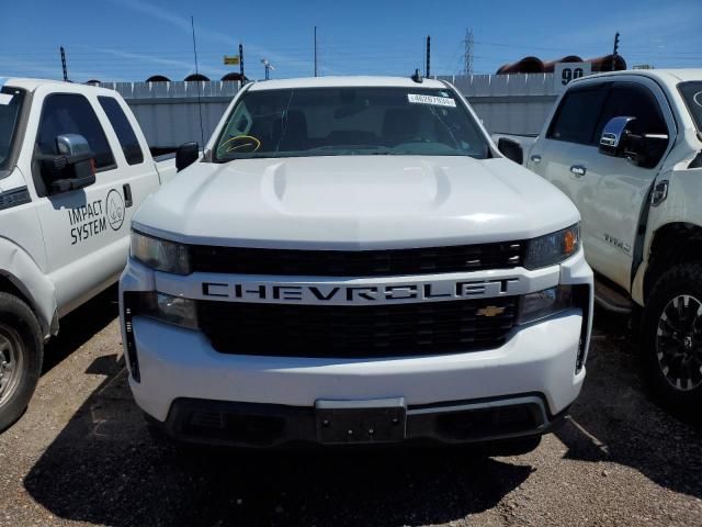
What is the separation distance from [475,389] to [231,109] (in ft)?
8.42

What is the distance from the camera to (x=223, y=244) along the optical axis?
7.02ft

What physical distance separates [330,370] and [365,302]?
0.90 ft

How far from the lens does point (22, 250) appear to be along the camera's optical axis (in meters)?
3.33

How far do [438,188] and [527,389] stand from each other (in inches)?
35.3

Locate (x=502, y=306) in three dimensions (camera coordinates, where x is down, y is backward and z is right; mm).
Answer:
(163, -2213, 572)

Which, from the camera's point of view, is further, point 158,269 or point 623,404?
point 623,404

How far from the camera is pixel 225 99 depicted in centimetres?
1725

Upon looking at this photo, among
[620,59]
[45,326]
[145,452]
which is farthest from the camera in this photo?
[620,59]

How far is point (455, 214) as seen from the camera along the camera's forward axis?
2191 mm

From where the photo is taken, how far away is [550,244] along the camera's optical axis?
2271 mm

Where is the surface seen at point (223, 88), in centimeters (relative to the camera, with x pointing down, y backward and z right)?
(-529, -1777, -387)

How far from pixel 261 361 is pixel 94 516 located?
43.4 inches

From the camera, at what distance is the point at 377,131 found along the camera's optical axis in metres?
3.63

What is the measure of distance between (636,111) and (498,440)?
3.14m

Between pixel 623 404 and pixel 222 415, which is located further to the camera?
pixel 623 404

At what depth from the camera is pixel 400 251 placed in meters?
2.12

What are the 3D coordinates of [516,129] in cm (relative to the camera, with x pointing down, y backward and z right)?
(-391, -1708, 480)

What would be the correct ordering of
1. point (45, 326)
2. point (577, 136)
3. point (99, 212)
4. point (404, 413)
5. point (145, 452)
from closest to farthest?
point (404, 413), point (145, 452), point (45, 326), point (99, 212), point (577, 136)

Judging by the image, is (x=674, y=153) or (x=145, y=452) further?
(x=674, y=153)

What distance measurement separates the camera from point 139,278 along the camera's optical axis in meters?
2.29

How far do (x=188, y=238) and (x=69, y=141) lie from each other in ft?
6.36

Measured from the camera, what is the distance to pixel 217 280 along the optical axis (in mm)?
2152
